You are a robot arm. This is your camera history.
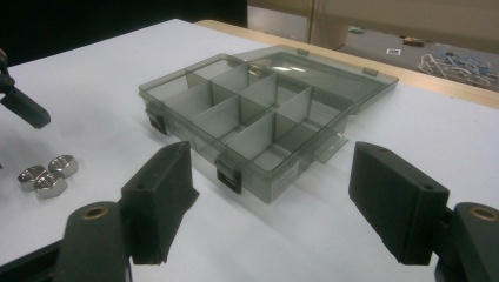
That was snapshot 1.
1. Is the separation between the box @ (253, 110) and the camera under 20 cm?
No
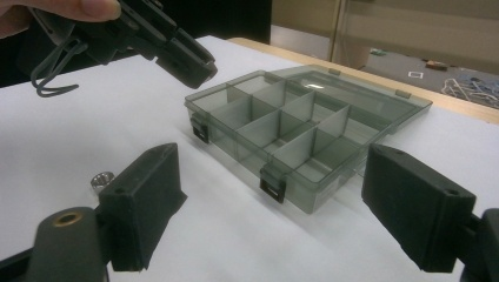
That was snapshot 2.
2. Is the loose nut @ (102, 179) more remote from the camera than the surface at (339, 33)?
No
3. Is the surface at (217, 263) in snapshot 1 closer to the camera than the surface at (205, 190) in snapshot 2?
Yes
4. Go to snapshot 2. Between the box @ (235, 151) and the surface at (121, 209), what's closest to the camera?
The surface at (121, 209)
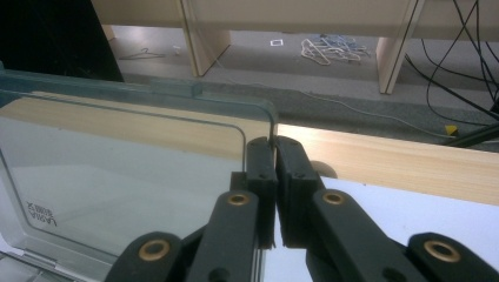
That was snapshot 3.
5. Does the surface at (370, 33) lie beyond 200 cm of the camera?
No
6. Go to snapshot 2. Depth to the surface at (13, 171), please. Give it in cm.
27.2 cm
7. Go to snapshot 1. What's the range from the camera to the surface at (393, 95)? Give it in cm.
33.3 cm
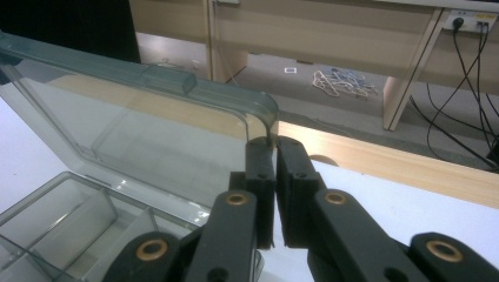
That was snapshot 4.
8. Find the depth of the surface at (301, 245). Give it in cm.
8.1 cm
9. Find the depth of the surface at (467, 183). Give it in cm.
32.1 cm
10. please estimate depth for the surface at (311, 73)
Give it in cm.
219.1 cm
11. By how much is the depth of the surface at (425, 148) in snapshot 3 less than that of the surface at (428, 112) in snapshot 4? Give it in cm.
142.0 cm
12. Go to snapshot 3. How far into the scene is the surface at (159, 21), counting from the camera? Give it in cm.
155.8 cm
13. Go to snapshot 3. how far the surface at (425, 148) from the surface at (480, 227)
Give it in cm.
11.7 cm
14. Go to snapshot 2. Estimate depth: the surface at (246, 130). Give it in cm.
26.1 cm
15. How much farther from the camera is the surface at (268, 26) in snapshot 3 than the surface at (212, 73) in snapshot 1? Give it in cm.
109.0 cm
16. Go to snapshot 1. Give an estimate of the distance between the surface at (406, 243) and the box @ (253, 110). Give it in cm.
20.5 cm
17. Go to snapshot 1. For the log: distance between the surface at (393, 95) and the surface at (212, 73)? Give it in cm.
24.1 cm
